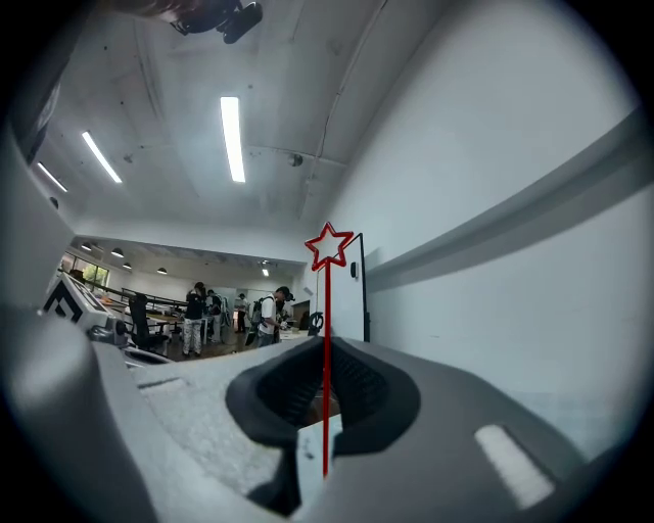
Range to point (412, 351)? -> ~870 mm
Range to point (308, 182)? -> ~2251 mm
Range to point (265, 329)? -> ~2460 mm
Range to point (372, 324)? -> ~1354 mm
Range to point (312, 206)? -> ~3063 mm
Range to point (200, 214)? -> ~2717 mm
